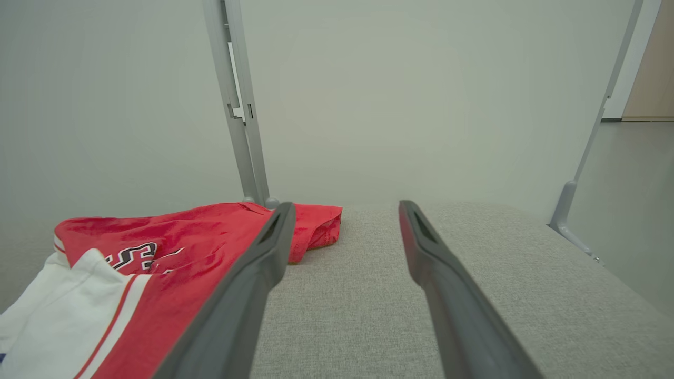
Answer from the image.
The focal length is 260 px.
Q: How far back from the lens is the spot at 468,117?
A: 26.7 in.
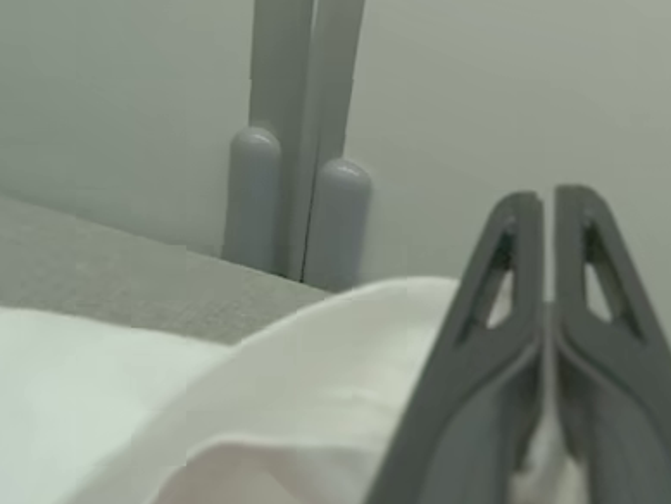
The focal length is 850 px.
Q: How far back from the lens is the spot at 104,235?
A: 14.7 in.
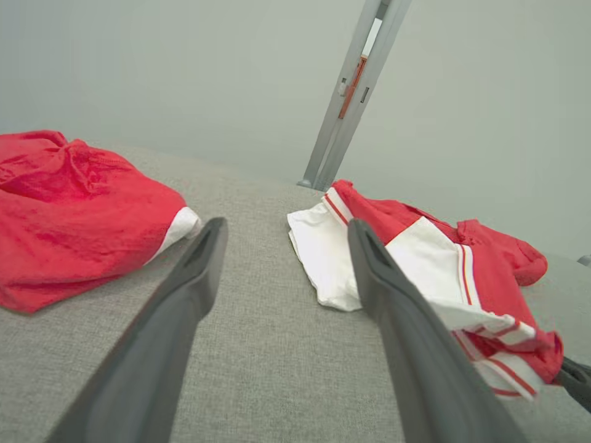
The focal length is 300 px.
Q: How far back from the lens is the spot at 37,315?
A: 7.1 in.
